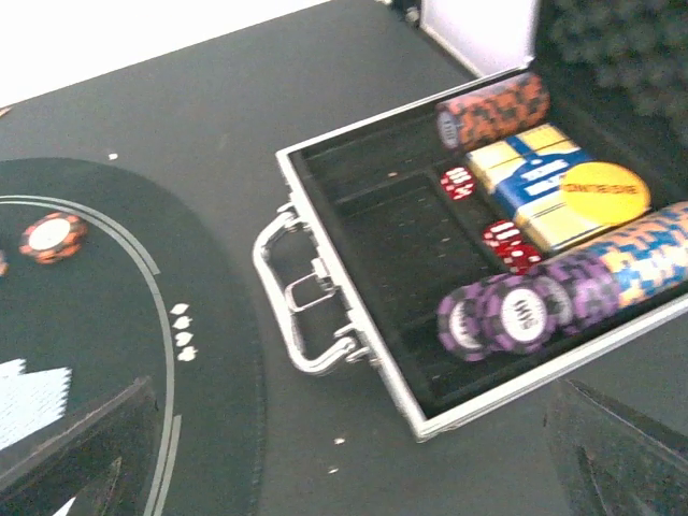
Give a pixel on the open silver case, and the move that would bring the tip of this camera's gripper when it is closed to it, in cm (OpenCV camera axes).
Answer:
(486, 399), offset (6.3, 2.9, 9.2)

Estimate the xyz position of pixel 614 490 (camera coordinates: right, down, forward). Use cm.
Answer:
(5.2, 4.4, 7.9)

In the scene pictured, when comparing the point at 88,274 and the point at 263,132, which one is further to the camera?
the point at 263,132

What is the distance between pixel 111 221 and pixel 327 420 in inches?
8.77

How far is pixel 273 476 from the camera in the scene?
20.8cm

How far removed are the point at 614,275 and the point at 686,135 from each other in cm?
10.3

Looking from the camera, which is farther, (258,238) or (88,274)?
(88,274)

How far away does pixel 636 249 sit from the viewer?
0.692 ft

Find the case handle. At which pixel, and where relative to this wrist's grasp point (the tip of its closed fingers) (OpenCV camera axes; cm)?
(291, 312), offset (-3.1, -0.2, 15.0)

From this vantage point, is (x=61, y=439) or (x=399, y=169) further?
(x=399, y=169)

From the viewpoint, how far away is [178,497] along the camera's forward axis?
0.673 ft

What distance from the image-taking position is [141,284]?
28.1cm

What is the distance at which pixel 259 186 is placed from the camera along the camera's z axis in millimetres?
322

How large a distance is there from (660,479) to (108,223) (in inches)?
13.54

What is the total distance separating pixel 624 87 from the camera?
0.863 feet

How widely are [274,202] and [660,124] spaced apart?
250mm

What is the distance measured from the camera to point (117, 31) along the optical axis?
1.384 ft

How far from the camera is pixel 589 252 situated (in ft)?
0.710

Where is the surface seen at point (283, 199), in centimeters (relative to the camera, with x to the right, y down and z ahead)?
(-4.2, -4.4, 31.2)
